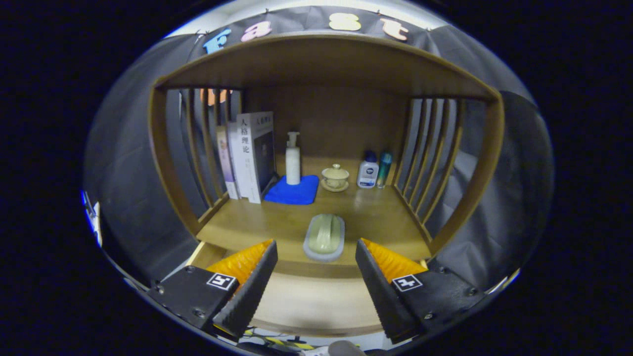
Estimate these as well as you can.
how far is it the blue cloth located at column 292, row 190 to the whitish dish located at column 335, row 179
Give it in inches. Around 5 in
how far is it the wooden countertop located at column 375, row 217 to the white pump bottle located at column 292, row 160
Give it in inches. Around 12 in
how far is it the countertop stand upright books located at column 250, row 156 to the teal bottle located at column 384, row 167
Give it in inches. Around 16 in
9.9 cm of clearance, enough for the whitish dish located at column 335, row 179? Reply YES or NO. YES
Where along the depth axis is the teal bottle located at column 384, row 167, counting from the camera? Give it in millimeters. Around 496 mm
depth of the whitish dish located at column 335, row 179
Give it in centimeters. Around 47 cm
